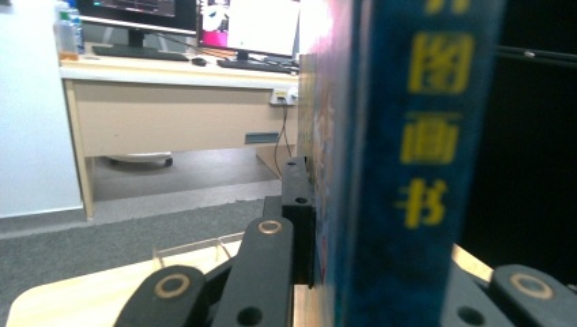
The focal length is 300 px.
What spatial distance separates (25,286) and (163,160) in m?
1.03

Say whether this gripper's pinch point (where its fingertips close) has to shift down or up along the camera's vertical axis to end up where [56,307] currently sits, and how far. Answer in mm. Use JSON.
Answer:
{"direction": "down", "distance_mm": 187}

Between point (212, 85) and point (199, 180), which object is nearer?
point (212, 85)

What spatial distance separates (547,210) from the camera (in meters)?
1.05

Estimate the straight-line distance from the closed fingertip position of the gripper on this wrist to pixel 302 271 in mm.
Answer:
35

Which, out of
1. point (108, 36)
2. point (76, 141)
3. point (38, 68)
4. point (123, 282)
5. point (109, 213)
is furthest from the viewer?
point (108, 36)

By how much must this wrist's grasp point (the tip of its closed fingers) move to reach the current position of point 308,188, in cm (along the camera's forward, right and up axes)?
(-1.6, -0.3, -0.1)

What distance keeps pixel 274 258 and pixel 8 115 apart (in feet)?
4.85

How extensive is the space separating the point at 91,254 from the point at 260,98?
3.453ft

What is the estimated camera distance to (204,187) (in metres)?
1.82

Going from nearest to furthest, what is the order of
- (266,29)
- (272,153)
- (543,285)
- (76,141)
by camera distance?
(543,285), (76,141), (266,29), (272,153)

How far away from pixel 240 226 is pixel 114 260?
22.58 inches

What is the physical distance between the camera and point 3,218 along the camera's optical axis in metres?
1.23

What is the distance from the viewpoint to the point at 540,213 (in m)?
1.07

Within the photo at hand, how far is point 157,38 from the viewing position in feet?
5.92

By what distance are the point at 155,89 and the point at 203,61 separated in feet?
1.06

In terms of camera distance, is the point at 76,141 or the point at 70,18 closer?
the point at 70,18

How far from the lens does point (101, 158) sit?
6.223 feet

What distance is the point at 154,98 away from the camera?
1.33m

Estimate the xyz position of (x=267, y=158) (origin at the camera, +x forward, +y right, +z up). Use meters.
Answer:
(2.204, -0.162, 0.035)

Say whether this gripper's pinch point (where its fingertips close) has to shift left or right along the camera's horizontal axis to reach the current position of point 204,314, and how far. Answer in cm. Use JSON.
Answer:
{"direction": "left", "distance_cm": 2.7}

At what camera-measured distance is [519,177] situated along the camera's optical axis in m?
1.12

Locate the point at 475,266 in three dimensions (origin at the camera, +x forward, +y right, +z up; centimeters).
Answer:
(62.2, 39.6, -21.8)

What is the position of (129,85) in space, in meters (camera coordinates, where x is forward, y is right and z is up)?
(1.260, -0.684, 0.336)

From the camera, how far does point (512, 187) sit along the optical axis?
3.776ft

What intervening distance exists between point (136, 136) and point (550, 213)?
1.71 meters
